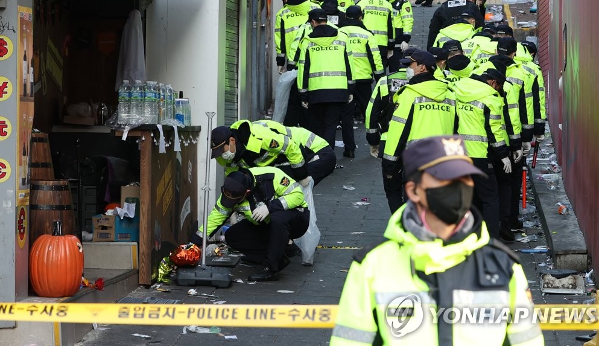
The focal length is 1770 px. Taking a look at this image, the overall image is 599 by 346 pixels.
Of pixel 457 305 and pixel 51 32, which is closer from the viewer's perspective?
pixel 457 305

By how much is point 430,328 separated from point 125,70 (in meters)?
13.4

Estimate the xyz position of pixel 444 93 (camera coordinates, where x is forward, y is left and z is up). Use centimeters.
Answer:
(1678, -138, 75)

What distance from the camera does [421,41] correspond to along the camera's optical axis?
123 feet

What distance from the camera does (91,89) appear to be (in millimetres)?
19910

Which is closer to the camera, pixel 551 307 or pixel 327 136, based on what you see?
pixel 551 307

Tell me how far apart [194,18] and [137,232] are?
4188mm

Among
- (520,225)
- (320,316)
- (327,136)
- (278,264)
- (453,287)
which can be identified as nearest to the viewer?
(453,287)

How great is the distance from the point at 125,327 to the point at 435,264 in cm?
863

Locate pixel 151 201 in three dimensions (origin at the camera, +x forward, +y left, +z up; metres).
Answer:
(16.06, 1.34, -0.26)

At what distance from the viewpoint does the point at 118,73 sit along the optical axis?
1896 centimetres

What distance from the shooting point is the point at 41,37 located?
58.1ft

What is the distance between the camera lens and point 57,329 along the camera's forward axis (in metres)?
12.3

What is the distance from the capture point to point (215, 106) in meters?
19.7

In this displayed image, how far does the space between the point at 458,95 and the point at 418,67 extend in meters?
0.95

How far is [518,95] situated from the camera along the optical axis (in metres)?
19.1

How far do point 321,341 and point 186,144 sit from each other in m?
5.85

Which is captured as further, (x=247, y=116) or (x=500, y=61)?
(x=247, y=116)

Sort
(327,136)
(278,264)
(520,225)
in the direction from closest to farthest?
1. (278,264)
2. (520,225)
3. (327,136)

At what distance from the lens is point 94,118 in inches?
741

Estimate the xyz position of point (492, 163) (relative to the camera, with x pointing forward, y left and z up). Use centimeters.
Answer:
(1847, -202, 9)

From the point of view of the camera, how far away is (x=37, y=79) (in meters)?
17.6

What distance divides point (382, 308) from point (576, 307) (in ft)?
12.0
